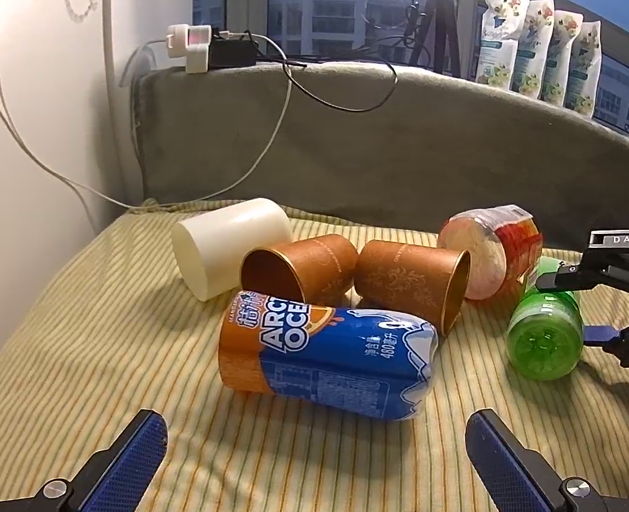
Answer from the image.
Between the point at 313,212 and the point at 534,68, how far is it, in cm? 49.8 cm
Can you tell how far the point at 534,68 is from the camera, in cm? 49.6 cm
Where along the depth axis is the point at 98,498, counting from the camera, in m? 0.056 m
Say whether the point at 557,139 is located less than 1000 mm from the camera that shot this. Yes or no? yes
